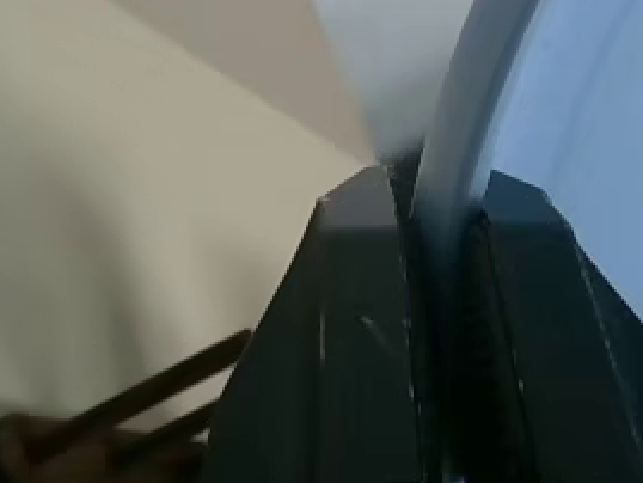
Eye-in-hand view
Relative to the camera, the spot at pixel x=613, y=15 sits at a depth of 111 millimeters.
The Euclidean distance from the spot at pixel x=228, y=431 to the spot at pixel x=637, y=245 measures 89 millimeters.
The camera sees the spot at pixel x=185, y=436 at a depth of 353 millimeters.
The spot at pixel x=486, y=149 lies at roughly 78 millimeters from the camera.
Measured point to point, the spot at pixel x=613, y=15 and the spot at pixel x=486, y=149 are 44 millimeters apart.
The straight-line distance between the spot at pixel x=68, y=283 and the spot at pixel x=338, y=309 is 325 millimeters.
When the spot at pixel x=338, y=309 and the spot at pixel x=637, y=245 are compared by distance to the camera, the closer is the spot at pixel x=338, y=309.
